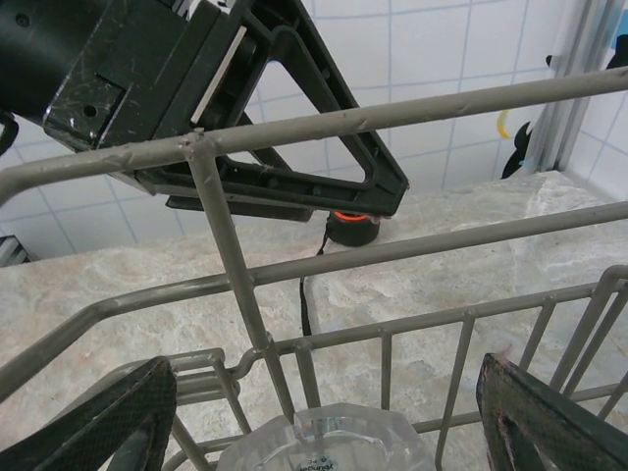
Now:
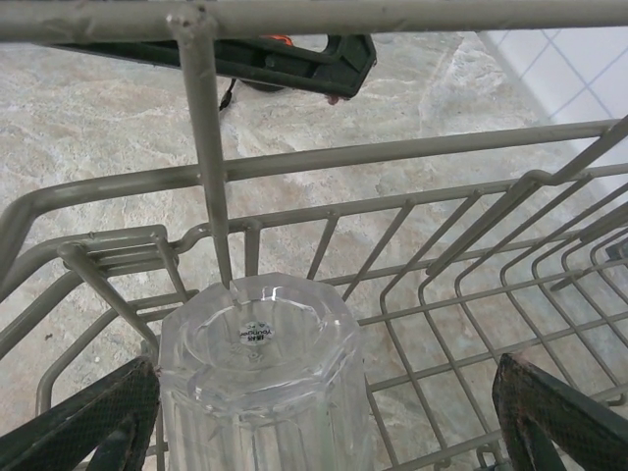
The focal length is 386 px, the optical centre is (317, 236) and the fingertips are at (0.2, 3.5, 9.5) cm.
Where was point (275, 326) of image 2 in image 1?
[338, 461]
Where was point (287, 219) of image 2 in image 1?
[338, 338]
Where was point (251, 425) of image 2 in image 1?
out of view
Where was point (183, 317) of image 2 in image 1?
[241, 451]
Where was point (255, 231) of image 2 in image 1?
[305, 350]
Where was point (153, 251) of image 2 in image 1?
[213, 377]
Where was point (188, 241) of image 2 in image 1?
[244, 365]
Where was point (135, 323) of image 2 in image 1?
[203, 468]
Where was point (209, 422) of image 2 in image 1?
out of view
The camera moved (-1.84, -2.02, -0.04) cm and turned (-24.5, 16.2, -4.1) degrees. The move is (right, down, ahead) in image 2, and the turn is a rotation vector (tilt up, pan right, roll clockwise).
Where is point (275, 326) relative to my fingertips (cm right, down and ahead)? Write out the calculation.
In image 1: (338, 461)
Lens distortion: small
Corrected for the turn = (338, 461) rotated by (24.5, -16.2, 4.1) degrees = (221, 274)
Parallax in x = 221 - 275 = -54 px
Pixels from centre = 221 - 317 = -96 px
Depth = (focal length · move right - pixels from centre · move ahead) / parallax = (386 · (-1.84) - (-96) · (-0.04)) / (-54) = (-710.24 - 3.84) / (-54) = -714.08 / (-54) = 13.2 cm
Right of the camera = (x - centre x) · depth / focal length = (275 - 317) · 13.2 / 386 = -1.4 cm
Down from the camera = (y - centre y) · depth / focal length = (326 - 236) · 13.2 / 386 = 3.1 cm
Offset = (right, down, depth) - fingertips = (-1.4, 3.1, 13.2) - (0.2, 3.5, 9.5) = (-1.6, -0.4, 3.7) cm
Between the fingers? no
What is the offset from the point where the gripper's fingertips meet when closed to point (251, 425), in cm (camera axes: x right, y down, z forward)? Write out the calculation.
In image 1: out of view, so can't triangulate
Estimated depth ≈ 12.0 cm
Right of the camera = (x - centre x) · depth / focal length = (251 - 317) · 12.0 / 386 = -2.1 cm
Down from the camera = (y - centre y) · depth / focal length = (425 - 236) · 12.0 / 386 = 5.9 cm
Offset = (right, down, depth) - fingertips = (-2.1, 5.9, 12.0) - (0.2, 3.5, 9.5) = (-2.3, 2.4, 2.5) cm
Between the fingers? no
